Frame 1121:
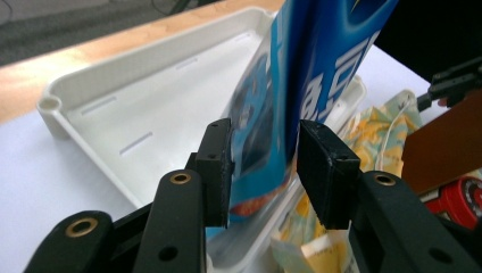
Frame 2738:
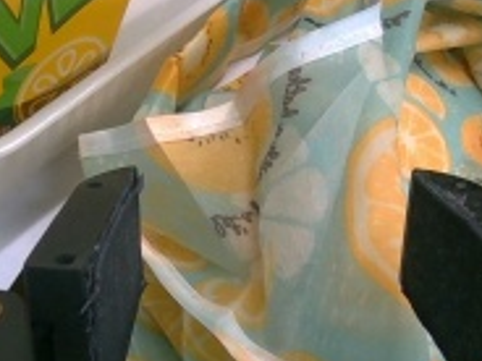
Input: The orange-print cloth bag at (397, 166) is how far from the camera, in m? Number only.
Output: 0.124
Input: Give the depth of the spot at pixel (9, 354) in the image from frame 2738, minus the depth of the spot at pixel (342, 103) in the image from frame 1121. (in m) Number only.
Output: -0.293
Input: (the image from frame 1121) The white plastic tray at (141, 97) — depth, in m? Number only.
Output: 0.258
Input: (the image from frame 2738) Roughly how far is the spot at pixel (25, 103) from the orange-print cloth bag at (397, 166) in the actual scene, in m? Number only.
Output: 0.109
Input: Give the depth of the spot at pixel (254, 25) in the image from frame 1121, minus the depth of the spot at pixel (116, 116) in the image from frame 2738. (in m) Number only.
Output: 0.205
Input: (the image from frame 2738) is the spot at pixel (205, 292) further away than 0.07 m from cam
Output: Yes
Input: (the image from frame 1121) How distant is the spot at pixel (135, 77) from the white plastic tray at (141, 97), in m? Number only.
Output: 0.024
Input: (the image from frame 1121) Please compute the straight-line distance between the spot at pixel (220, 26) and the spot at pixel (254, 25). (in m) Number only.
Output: 0.084
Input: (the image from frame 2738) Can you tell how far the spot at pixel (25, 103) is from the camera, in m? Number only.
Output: 0.168
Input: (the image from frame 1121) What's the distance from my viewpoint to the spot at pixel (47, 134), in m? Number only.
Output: 0.210
